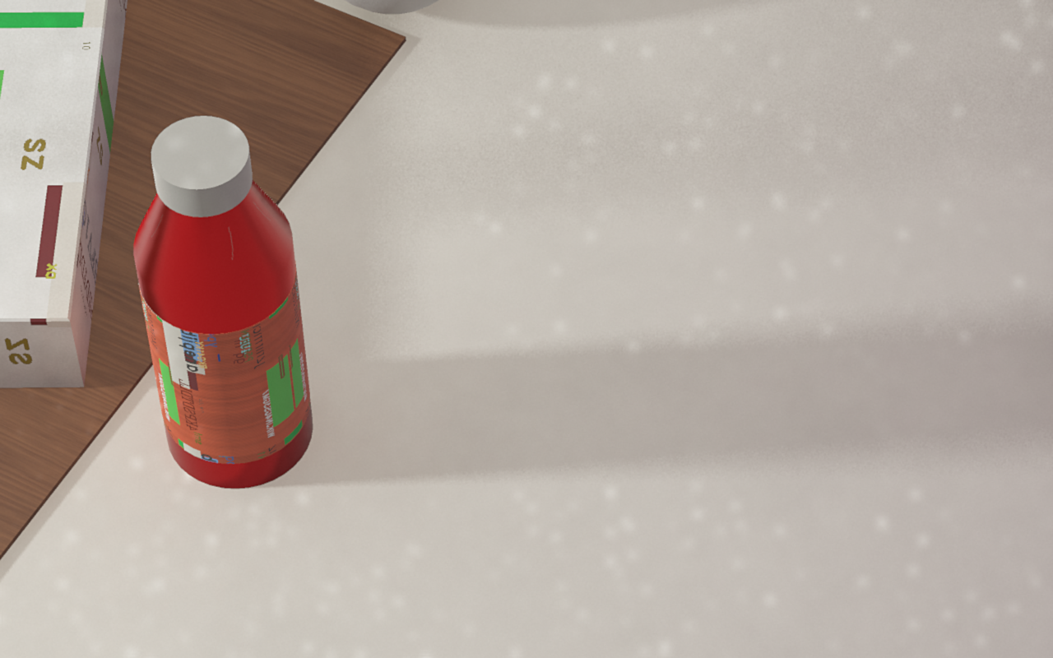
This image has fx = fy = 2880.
the surface at (81, 276) camera depth - 1.001 meters.
the surface at (392, 403) camera distance - 1.003 meters.
camera range to the surface at (393, 609) - 0.951 meters.
the surface at (470, 275) depth value - 1.038 meters.
farther object (the surface at (894, 100) | the bottle at (222, 310)) - The surface at (894, 100).
the bottle at (222, 310) to the surface at (393, 609) dist - 0.121 meters.
